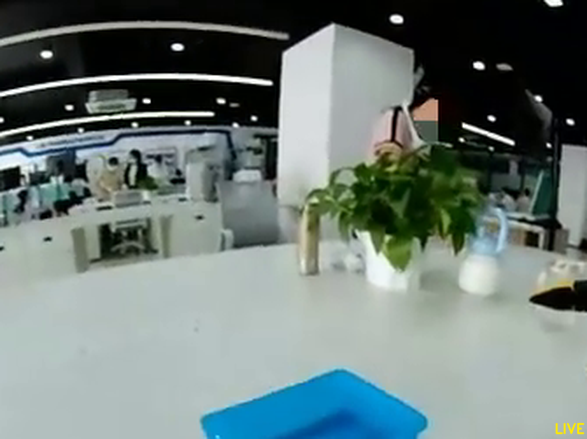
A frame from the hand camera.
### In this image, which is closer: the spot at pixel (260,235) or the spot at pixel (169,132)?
The spot at pixel (260,235) is closer to the camera.

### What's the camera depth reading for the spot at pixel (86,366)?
Approximately 1.5ft.

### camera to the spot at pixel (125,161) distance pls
Roughly 16.3ft.

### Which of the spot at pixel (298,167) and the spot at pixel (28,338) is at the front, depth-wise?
The spot at pixel (28,338), it seems.

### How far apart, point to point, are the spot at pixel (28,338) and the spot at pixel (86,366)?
Close to 0.7ft.

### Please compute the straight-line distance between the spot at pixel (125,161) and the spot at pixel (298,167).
It comes to 9.7ft.

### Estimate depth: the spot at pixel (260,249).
The camera is 4.0ft from the spot at pixel (260,249).

